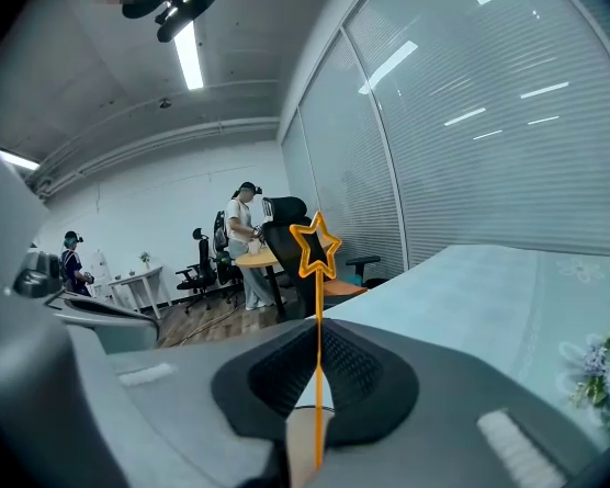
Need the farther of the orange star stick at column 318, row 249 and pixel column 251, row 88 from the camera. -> Pixel column 251, row 88, by depth.
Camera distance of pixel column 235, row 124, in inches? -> About 90.3 in from the camera.
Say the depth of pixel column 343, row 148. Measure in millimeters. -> The depth is 1192 mm.
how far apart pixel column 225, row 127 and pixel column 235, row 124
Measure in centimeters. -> Estimated: 18.4 cm.
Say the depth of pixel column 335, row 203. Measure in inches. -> 61.5 in, roughly.
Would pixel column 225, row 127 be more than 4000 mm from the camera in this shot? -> Nope.
